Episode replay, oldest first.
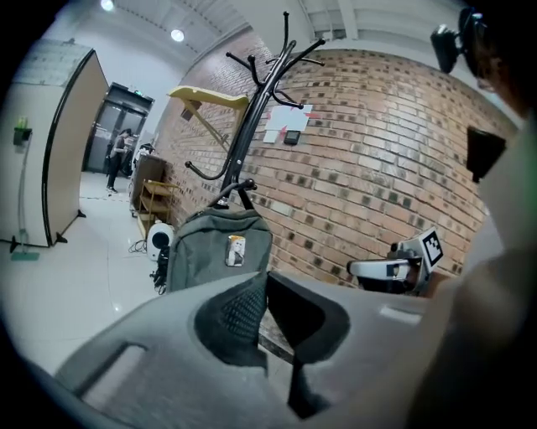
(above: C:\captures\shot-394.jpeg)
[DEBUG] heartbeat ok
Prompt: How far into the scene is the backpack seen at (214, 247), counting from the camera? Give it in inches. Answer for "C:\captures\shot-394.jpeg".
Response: 10.2

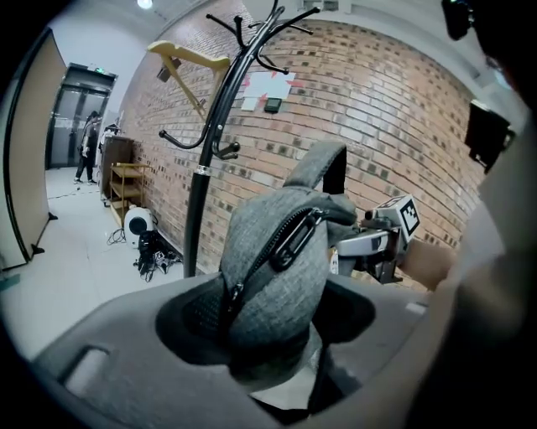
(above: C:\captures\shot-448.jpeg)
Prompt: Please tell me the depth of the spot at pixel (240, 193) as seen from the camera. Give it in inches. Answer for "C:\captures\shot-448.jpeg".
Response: 29.6

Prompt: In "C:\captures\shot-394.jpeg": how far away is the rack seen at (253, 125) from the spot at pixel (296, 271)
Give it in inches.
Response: 27.4

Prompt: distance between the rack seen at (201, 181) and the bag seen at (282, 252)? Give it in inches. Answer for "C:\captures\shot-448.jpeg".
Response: 12.9

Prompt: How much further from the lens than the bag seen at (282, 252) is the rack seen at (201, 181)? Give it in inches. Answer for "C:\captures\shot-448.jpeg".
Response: 9.4

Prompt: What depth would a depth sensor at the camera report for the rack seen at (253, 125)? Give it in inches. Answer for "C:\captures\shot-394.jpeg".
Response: 13.2

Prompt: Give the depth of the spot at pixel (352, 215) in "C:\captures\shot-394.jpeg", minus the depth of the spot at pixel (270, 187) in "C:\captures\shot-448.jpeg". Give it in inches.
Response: -5.8

